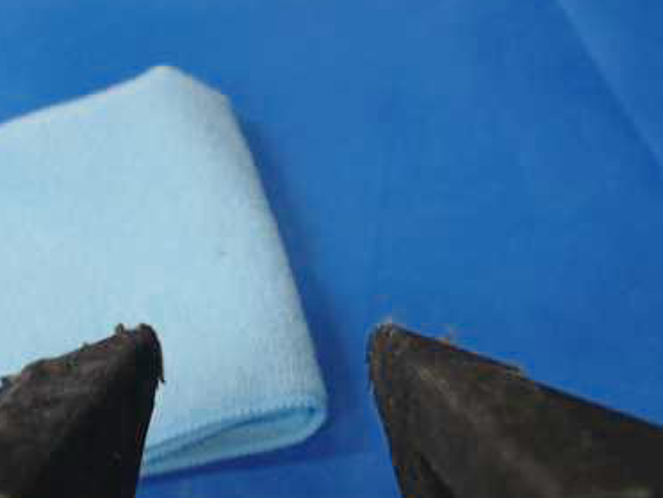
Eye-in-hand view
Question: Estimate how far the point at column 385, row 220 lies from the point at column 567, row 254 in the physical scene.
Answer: Best guess: 2.4 in.

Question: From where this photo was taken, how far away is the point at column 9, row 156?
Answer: The point at column 9, row 156 sits about 16.2 in away.

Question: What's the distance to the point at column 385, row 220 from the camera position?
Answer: Maybe 15.8 in.

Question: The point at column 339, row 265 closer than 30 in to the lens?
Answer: Yes.

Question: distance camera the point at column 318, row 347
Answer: I'd estimate 14.5 in.

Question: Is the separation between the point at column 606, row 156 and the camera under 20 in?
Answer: Yes.

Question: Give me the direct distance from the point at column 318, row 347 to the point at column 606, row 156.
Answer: Around 5.1 in.

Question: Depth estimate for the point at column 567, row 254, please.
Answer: Estimated at 15.3 in.

